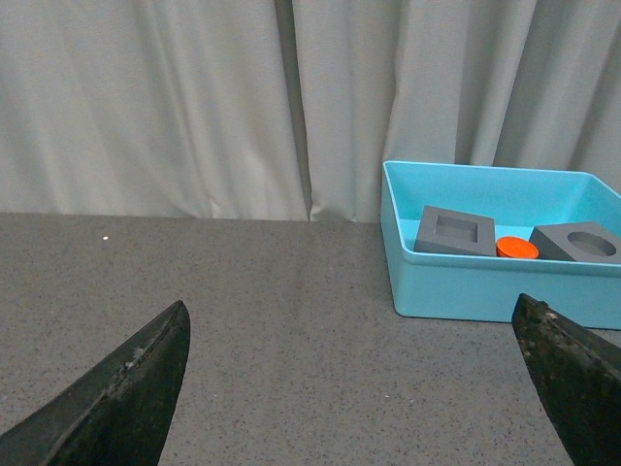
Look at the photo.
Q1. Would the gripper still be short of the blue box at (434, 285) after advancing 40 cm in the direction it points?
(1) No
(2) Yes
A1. 1

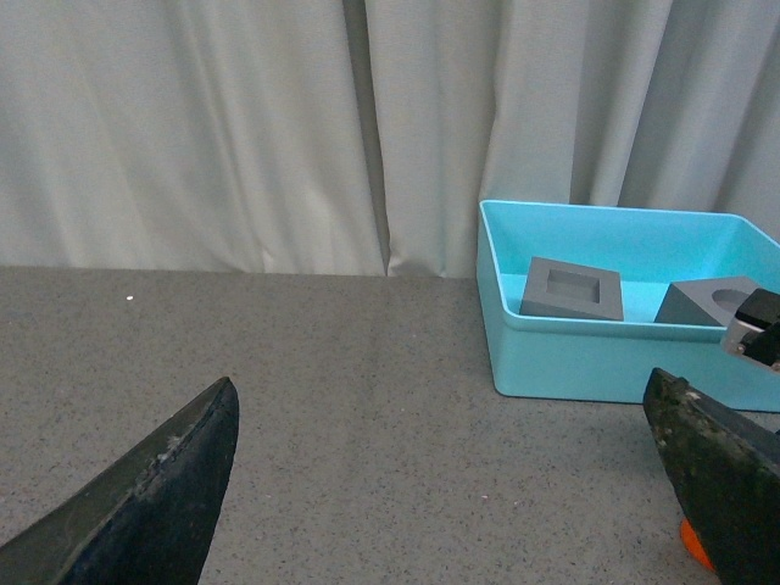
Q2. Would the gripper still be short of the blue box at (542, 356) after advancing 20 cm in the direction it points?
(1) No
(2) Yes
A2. 2

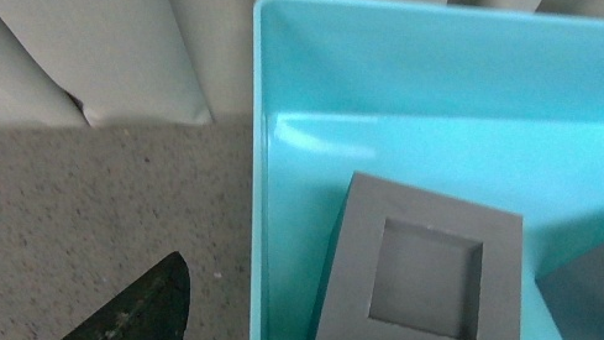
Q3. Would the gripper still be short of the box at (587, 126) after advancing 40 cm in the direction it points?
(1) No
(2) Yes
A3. 1

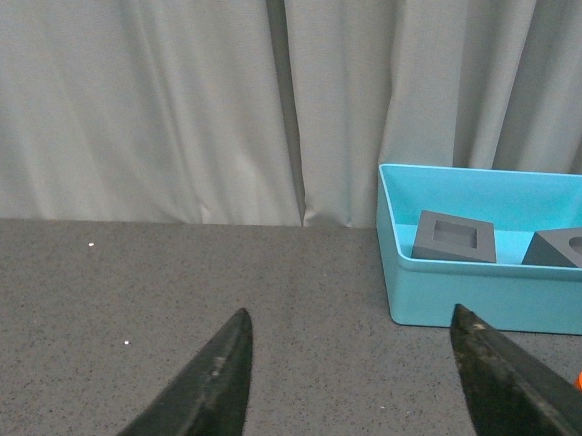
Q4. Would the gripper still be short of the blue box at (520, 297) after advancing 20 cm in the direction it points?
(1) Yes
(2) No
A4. 1

